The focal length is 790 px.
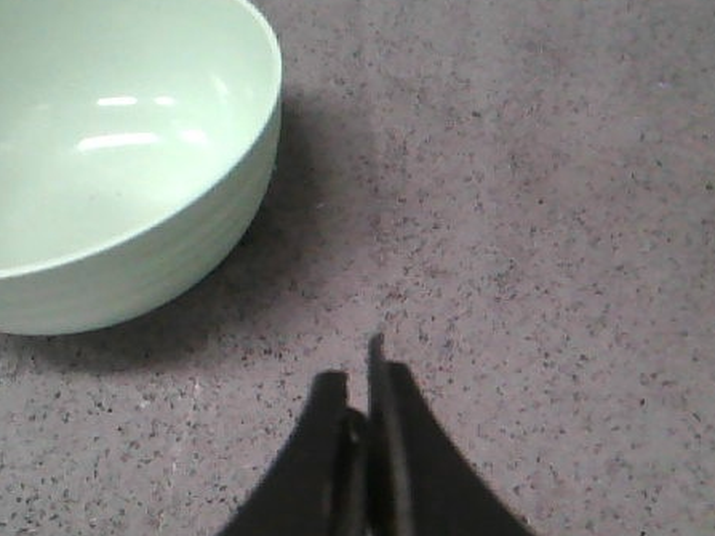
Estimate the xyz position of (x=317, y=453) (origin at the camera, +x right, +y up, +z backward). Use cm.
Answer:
(-0.4, -2.0, -8.9)

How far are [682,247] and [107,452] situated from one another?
0.879ft

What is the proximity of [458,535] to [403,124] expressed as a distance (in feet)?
1.229

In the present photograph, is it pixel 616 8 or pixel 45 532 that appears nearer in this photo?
pixel 45 532

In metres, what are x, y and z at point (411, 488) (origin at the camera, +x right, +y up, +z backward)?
(0.006, -0.022, -0.082)

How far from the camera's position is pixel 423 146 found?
0.421 meters

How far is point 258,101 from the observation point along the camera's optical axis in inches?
13.87

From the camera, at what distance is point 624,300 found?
35.2cm

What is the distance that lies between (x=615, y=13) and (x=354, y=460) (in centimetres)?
45.6

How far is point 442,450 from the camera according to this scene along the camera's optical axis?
9.0 cm

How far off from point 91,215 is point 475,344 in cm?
20.1

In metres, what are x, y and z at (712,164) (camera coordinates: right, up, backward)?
(0.179, 0.053, -0.398)

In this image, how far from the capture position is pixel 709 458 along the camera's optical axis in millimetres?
307

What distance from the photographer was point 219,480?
0.315 metres

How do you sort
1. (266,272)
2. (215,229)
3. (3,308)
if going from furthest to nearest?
(266,272)
(215,229)
(3,308)

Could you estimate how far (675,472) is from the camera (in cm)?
30.4

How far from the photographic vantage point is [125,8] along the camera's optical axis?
38.6 cm

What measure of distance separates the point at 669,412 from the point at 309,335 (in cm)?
15.1

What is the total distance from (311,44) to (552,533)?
12.55 inches

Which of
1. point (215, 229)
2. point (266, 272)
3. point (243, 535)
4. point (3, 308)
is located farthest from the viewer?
point (266, 272)

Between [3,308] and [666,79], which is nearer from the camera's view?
[3,308]

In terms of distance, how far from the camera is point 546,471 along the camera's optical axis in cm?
30.8
